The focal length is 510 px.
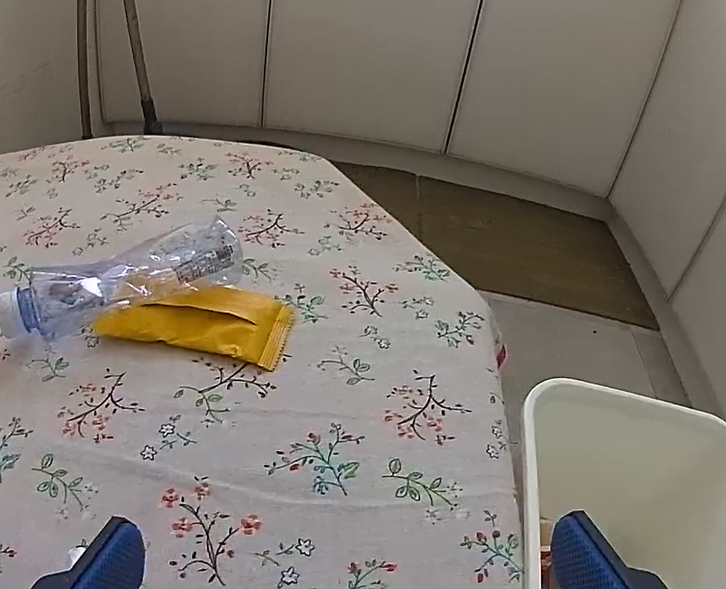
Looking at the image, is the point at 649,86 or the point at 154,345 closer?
the point at 154,345

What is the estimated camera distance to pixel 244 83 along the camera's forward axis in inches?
39.55

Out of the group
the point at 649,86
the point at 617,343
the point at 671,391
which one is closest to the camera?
the point at 671,391

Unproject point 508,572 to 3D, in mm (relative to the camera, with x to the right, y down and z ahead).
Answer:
(78, 142, 227)

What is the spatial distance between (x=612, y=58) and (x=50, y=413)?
3.635ft

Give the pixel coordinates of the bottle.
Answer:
(120, 287)

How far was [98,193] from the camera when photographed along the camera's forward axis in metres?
0.438

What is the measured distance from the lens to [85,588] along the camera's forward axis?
0.068 metres

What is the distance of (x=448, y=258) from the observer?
91.8 centimetres

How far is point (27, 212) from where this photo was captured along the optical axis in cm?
41.1

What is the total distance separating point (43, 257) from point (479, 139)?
914mm

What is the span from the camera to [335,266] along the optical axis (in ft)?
1.331

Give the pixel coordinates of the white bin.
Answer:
(654, 430)

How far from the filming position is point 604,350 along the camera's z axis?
31.32 inches

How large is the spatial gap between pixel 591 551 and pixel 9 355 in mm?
358

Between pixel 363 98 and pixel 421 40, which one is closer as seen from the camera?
pixel 421 40

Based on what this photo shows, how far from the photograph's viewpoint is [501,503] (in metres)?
0.261

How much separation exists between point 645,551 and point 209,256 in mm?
474

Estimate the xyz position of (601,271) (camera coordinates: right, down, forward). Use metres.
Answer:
(0.501, -0.064, 0.990)
